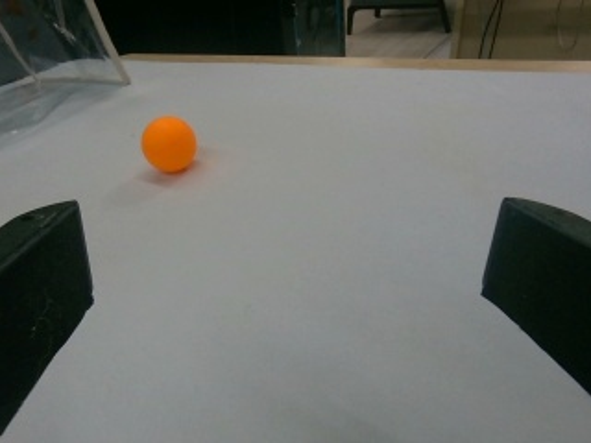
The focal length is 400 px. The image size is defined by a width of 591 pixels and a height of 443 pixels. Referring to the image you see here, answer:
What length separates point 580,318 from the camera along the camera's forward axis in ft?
0.240

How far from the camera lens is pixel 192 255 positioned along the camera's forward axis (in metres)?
0.217

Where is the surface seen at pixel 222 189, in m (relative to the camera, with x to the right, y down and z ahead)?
(-0.050, -0.022, 0.270)

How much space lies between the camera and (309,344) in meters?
0.165

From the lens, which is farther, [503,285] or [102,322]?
[102,322]

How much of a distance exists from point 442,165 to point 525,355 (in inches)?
5.53

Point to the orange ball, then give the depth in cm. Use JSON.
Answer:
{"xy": [168, 144], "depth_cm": 27.5}

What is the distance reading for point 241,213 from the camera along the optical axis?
0.804 feet

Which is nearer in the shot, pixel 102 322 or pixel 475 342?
pixel 475 342

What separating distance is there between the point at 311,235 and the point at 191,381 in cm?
9.9

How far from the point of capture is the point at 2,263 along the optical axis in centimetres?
5.8

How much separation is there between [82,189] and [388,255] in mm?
230

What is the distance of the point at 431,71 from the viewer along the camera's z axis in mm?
409

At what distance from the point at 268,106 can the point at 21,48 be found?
35.8cm

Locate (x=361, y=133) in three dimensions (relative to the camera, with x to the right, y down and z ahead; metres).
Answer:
(0.050, -0.068, 0.316)

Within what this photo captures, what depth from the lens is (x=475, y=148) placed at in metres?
0.276

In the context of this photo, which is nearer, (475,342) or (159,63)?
(475,342)

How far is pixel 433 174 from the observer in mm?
258
